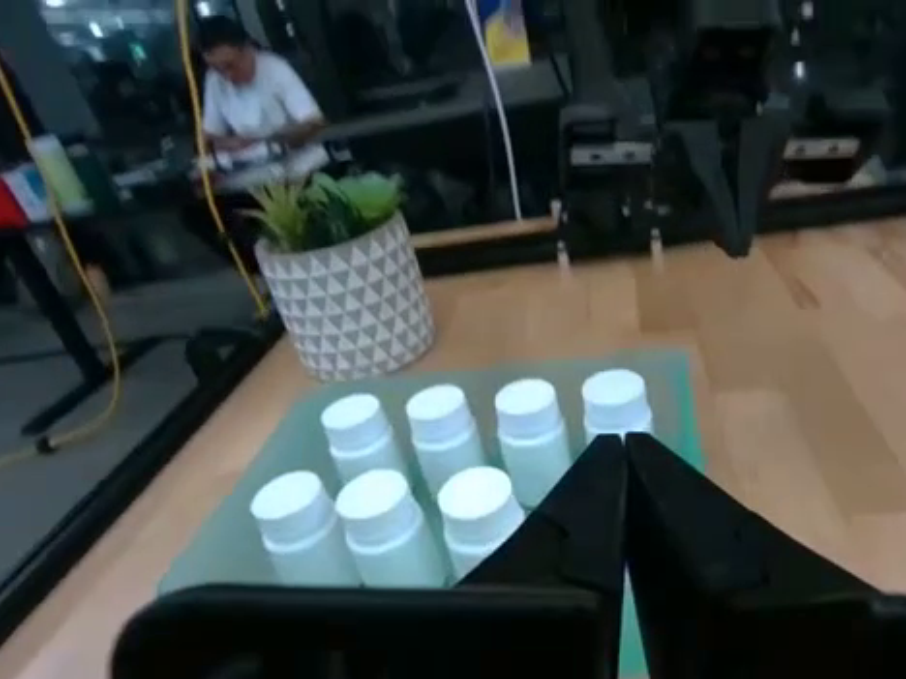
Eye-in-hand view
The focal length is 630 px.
Q: Reading the photo row by row from the bottom, which of the cap @ column 527, row 405 or the bottle @ column 390, row 538 would you reach first?
A: the bottle
Q: If you index the photo as a matrix with rows counted from the top, does the bottle @ column 390, row 538 sit in an earlier row than the cap @ column 527, row 405?
A: no
Q: Which way, right or left in the image, would the cap @ column 527, row 405 be shoved if the bottle @ column 390, row 538 were pushed straight into it?
A: right
Q: Suppose the robot spins its wrist half a turn around the camera's viewing axis. Would the bottle @ column 390, row 538 then appear left or right of the cap @ column 527, row 405?
A: right
